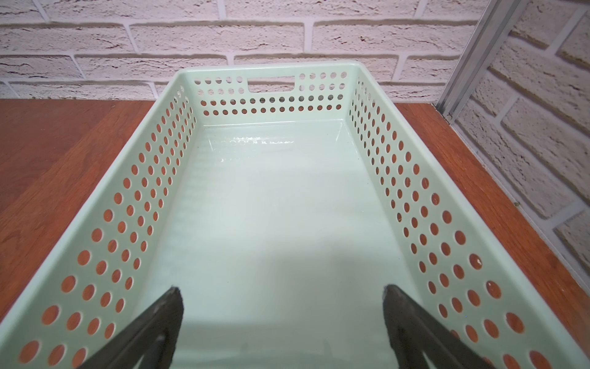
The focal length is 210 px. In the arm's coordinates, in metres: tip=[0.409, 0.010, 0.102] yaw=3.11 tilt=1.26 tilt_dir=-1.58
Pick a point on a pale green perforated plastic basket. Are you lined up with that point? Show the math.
Pale green perforated plastic basket: at (279, 201)
Going straight down, the gripper lands at: (293, 343)
Offset right in the image ~ -0.015 m
Offset up in the image ~ 0.124 m
Image right, in the arm's axes = (cos(yaw), sin(yaw)) = (cos(3.11), sin(3.11)) = (-1.000, 0.032)
Image up, in the arm's axes = (-sin(yaw), cos(yaw)) = (-0.032, -1.000)
Move = offset right * image right + offset up * image up = -0.015 * (-1.000, 0.032) + 0.124 * (-0.032, -1.000) = (0.011, -0.124) m
Target = tip + move = (0.409, 0.010) + (0.011, -0.124) = (0.420, -0.114) m
Length of the move = sqrt(0.011**2 + (-0.124)**2) = 0.124 m
Lined up (within 0.02 m)? 0.124 >= 0.02, so no
